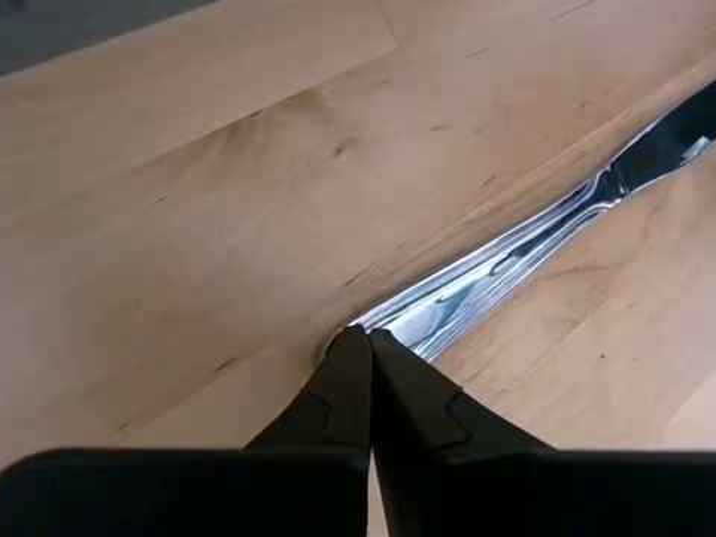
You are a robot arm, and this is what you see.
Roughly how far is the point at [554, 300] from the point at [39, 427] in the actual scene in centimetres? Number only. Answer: 13.6
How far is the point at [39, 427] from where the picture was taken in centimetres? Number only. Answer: 8.9
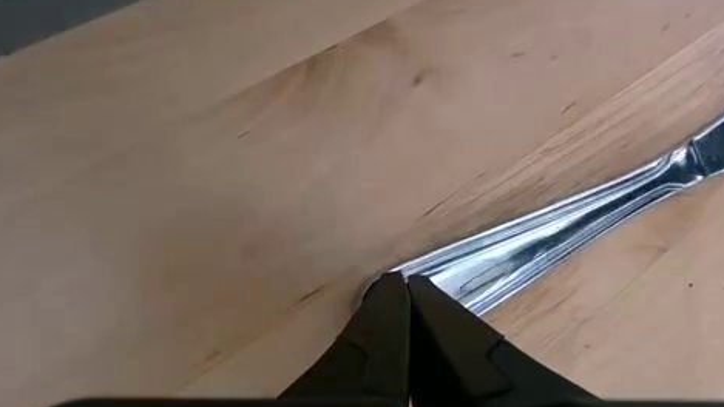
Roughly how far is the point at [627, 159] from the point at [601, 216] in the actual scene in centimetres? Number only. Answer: 1.8
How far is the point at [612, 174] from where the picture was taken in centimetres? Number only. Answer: 14.2
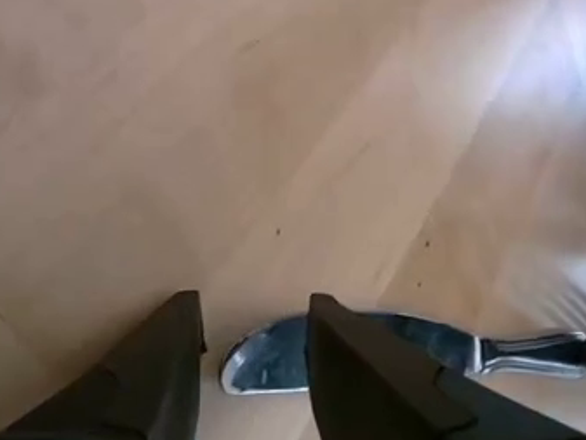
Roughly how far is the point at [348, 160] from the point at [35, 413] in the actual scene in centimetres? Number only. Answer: 10.3
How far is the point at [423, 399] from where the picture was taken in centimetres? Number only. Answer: 6.9
